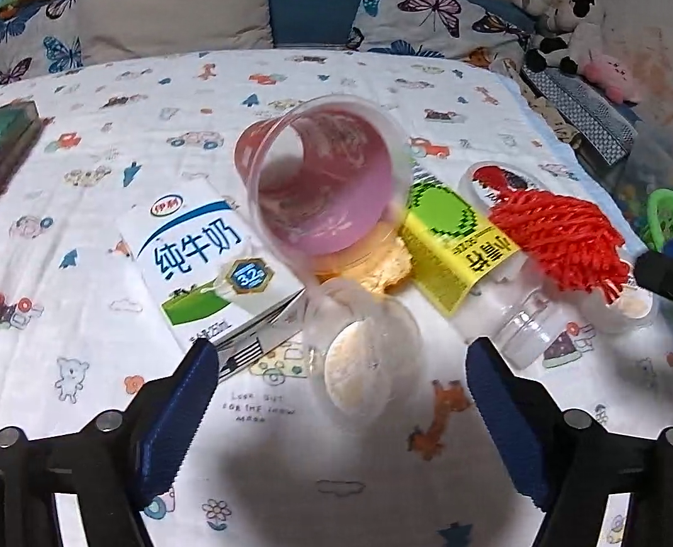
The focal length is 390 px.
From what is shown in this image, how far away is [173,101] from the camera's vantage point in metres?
0.372

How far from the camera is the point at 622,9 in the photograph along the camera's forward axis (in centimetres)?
81.4

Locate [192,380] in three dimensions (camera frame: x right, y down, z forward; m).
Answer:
(-0.036, 0.027, 0.090)

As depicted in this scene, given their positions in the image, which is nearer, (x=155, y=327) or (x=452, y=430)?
(x=452, y=430)

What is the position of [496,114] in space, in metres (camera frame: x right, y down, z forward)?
(0.201, -0.195, 0.426)

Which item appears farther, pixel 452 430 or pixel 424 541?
pixel 452 430

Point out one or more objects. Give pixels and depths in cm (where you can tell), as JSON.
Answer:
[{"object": "printed bedsheet", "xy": [26, 330], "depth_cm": 18.9}, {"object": "clear plastic cup", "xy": [363, 355]}]

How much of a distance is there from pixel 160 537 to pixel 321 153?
0.254m

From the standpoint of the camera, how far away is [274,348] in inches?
8.22

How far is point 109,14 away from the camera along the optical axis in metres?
0.784

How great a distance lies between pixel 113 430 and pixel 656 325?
354 millimetres

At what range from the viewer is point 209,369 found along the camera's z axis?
3.99 inches

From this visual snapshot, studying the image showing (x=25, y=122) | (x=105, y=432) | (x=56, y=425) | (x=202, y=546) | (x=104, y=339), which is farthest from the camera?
(x=25, y=122)

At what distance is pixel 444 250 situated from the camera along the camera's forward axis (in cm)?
20.8

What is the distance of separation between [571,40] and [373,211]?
1.286 m

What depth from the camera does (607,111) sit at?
0.863 m

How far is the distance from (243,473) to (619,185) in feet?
3.479

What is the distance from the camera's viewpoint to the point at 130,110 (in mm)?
356
